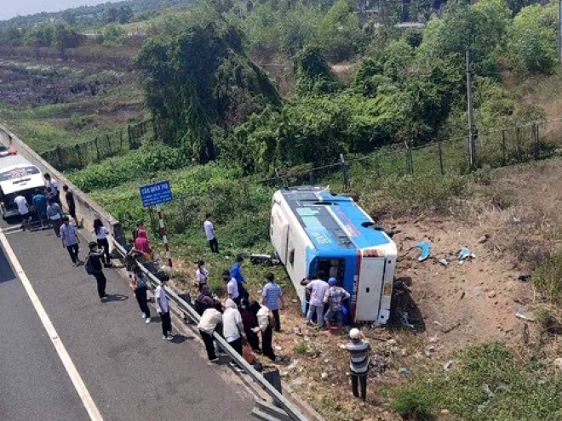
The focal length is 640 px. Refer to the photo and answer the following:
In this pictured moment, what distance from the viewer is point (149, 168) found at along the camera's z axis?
114 feet

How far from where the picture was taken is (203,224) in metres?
21.5

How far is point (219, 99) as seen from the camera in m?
36.4

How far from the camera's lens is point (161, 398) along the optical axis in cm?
1150

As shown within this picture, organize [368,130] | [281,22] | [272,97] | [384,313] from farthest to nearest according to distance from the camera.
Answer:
[281,22] > [272,97] > [368,130] > [384,313]

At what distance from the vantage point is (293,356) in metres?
13.7

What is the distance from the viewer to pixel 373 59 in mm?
40207

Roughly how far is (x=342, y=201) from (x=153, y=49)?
73.6 ft

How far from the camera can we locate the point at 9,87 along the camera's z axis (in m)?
76.2

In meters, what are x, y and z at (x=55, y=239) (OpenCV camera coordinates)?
(-7.30, 0.94, 20.41)

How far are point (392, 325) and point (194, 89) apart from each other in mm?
24204

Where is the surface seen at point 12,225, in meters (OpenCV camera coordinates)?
(-9.44, 0.54, 22.04)

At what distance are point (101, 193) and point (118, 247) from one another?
1359cm

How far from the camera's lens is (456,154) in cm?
2729

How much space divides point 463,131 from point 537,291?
622 inches

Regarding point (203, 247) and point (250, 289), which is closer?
point (250, 289)

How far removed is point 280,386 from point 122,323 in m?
4.95

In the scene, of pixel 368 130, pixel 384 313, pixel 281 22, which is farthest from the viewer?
pixel 281 22

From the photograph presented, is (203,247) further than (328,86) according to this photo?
No

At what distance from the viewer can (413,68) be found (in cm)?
3907

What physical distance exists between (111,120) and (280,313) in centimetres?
3989

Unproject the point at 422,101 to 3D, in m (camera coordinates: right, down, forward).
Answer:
(6.95, -5.35, 31.87)

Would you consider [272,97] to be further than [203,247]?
Yes
